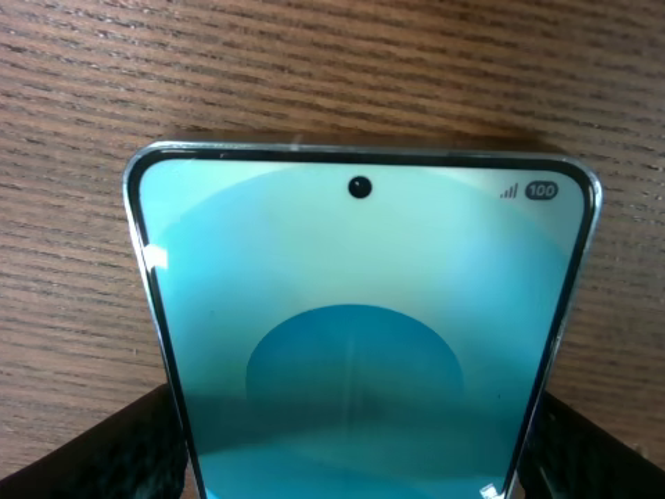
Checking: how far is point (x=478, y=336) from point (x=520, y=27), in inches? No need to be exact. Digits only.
2
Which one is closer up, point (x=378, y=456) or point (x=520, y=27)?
point (x=520, y=27)
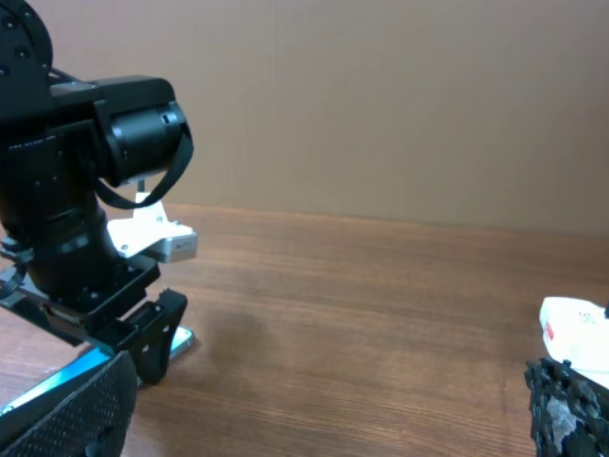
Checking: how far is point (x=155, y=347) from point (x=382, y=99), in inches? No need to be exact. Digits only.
17
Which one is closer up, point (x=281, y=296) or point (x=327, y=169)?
point (x=281, y=296)
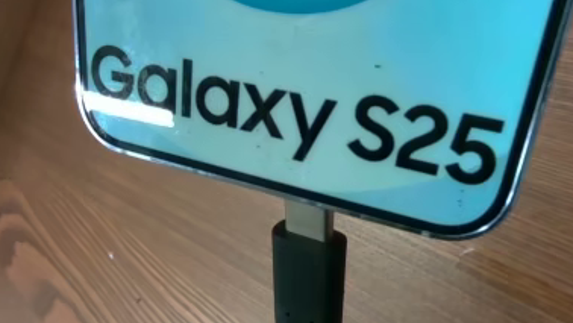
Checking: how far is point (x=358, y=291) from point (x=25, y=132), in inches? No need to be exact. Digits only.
22
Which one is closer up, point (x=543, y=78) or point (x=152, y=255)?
point (x=543, y=78)
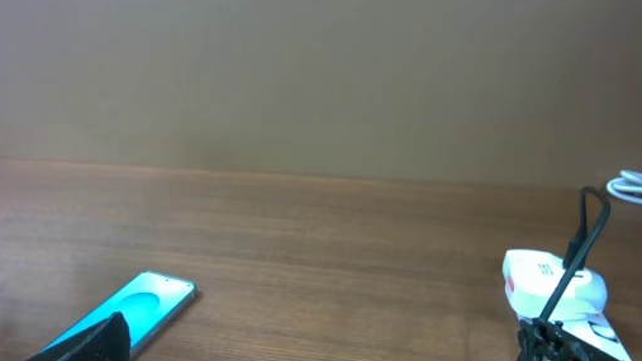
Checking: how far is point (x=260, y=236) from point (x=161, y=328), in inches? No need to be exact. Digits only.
6
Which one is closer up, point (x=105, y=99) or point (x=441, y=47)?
point (x=441, y=47)
